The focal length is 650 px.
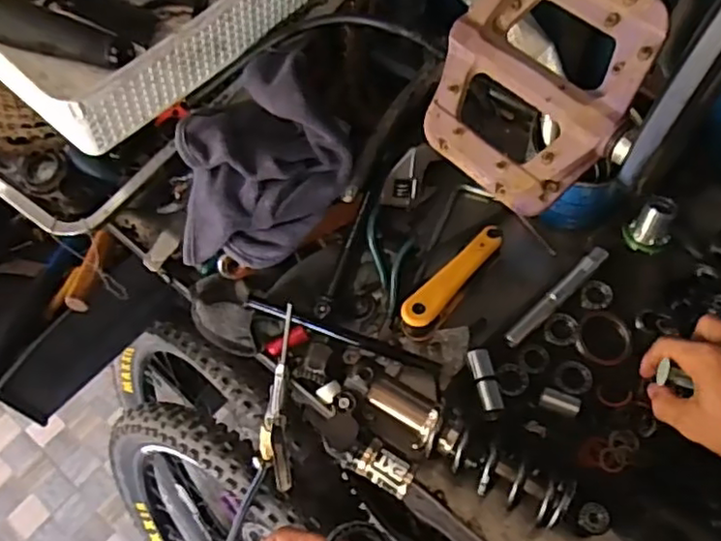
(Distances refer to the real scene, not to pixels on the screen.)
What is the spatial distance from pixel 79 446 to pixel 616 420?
1233 millimetres

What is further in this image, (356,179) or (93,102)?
(356,179)

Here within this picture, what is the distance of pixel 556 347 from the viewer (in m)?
0.581

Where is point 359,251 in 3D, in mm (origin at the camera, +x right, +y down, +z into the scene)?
(-1, -18, 601)

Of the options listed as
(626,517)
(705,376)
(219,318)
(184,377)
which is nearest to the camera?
(705,376)

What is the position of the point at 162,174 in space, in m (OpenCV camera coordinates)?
(-0.195, -0.094, 0.646)

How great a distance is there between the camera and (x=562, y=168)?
29.7 centimetres

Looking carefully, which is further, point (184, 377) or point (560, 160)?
point (184, 377)

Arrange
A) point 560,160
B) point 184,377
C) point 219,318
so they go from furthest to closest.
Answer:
1. point 184,377
2. point 219,318
3. point 560,160

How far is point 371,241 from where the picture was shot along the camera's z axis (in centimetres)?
59.9

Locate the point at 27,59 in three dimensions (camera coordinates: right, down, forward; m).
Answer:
(-0.306, -0.194, 0.610)

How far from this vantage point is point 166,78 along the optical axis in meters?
0.574

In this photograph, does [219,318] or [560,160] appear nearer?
[560,160]

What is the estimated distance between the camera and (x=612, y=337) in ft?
1.896

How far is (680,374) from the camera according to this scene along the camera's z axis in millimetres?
485

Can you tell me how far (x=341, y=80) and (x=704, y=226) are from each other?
1.256 feet

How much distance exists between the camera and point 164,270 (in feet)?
2.065

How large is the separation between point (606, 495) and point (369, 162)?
0.354 metres

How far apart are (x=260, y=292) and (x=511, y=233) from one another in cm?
25.0

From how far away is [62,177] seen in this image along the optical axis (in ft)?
2.053

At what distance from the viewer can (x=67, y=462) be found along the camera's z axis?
1413mm

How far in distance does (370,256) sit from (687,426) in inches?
11.70

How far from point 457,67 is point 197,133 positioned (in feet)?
0.975
